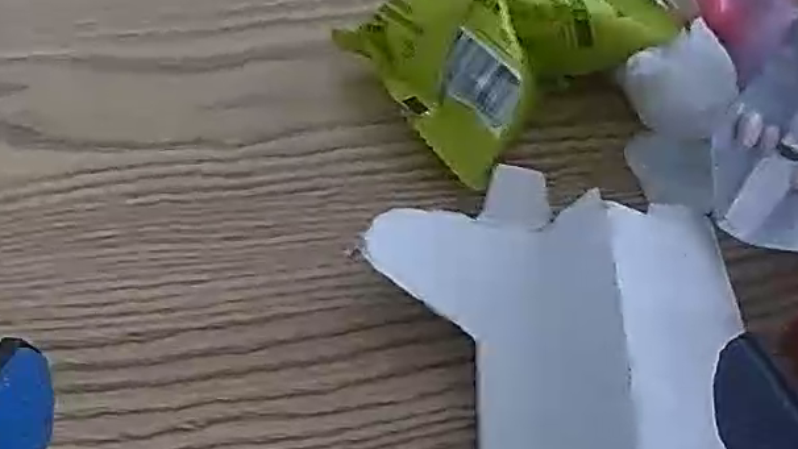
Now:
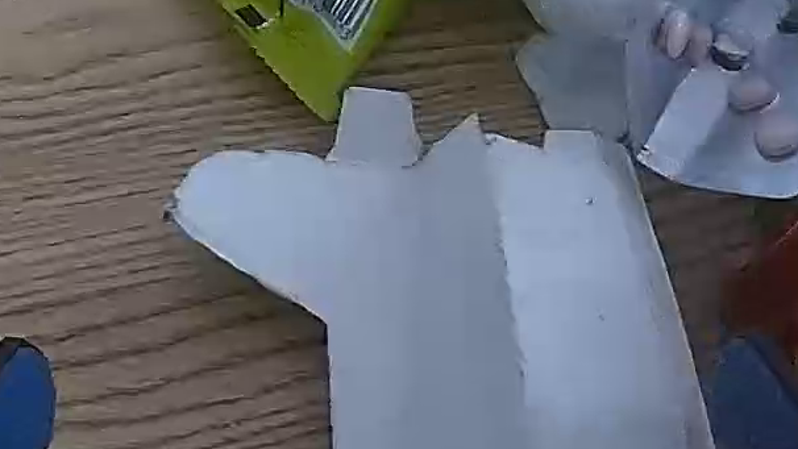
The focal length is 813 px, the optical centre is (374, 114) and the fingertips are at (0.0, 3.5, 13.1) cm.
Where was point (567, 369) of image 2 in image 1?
[665, 371]
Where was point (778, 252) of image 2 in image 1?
out of view
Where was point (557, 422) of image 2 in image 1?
[656, 406]
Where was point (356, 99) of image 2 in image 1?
[502, 174]
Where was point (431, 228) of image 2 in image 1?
[561, 271]
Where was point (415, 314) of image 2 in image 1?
[549, 336]
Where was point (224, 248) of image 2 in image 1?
[403, 280]
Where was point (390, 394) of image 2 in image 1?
[528, 397]
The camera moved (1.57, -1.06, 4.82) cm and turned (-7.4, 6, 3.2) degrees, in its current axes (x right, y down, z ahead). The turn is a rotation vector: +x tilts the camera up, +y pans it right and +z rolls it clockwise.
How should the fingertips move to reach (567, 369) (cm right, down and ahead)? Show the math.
In image 1: (665, 371)
Lens distortion: too large to triangulate
Estimated depth: about 12.9 cm
Right of the camera: about 3.2 cm
Down from the camera: about 4.3 cm
Offset = (right, down, depth) - fingertips = (3.2, 4.3, 12.9) - (0.0, 3.5, 13.1) = (3.2, 0.8, -0.2) cm
Would closing now pinch that exact spot? maybe
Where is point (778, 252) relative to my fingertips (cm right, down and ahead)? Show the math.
In image 1: out of view, so can't triangulate
Estimated depth: about 14.6 cm
Right of the camera: about 8.1 cm
Down from the camera: about 2.8 cm
Offset = (right, down, depth) - fingertips = (8.1, 2.8, 14.6) - (0.0, 3.5, 13.1) = (8.1, -0.7, 1.5) cm
Would closing now pinch that exact spot? no
